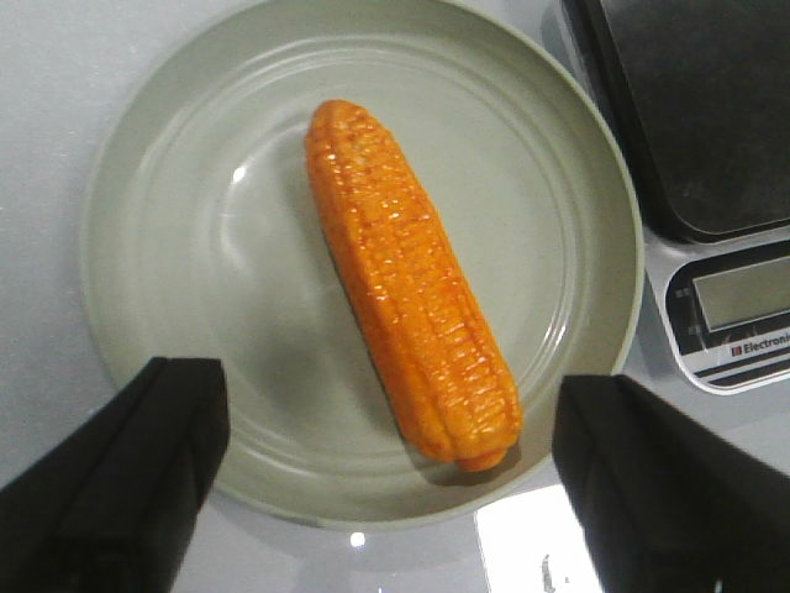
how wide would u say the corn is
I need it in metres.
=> 0.038
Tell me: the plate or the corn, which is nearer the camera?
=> corn
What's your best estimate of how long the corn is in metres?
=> 0.133
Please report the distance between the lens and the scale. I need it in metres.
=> 0.241
